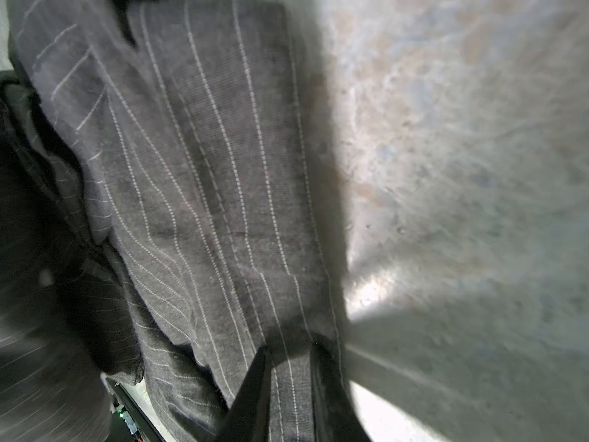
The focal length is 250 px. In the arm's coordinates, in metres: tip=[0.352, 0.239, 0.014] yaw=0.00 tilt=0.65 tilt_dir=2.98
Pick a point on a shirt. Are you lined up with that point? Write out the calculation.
Shirt: pixel (217, 199)
Where the gripper would land, going straight down: (287, 355)
Error right in the image ≈ -0.023 m
Error up in the image ≈ 0.057 m
Image right, in the arm's axes = (cos(yaw), sin(yaw)) = (cos(0.00), sin(0.00)) = (1.000, 0.000)
Image up, in the arm's axes = (-sin(yaw), cos(yaw)) = (0.000, 1.000)
Move = error right · image right + error up · image up = -0.023 · (1.000, 0.000) + 0.057 · (0.000, 1.000) = (-0.023, 0.057) m
Goal = tip + move = (0.352, 0.239) + (-0.023, 0.057) = (0.329, 0.296) m
Length of the move = √((-0.023)² + 0.057²) = 0.061 m
Lined up (within 0.02 m)? 0.061 ≥ 0.02, so no
